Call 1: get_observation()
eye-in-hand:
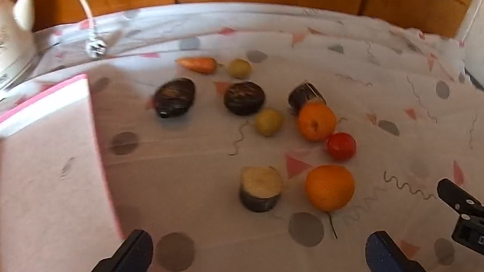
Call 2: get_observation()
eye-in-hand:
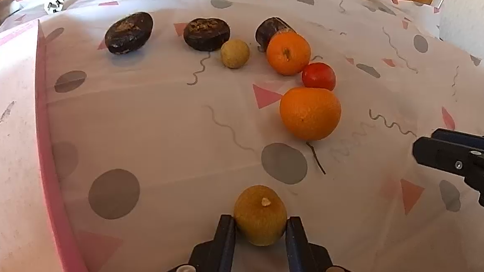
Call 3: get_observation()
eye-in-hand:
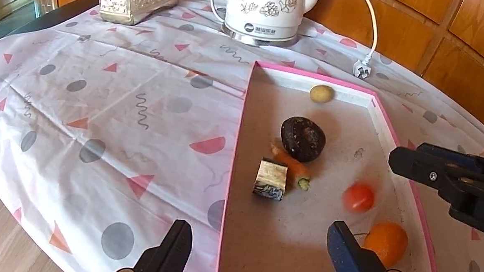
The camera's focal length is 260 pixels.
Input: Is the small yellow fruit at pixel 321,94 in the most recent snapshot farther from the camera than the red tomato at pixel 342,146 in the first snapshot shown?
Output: Yes.
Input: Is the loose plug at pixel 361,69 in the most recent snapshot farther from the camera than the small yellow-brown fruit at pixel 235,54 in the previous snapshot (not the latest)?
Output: Yes.
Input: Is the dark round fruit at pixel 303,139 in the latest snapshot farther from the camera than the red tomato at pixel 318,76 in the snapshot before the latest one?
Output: Yes.
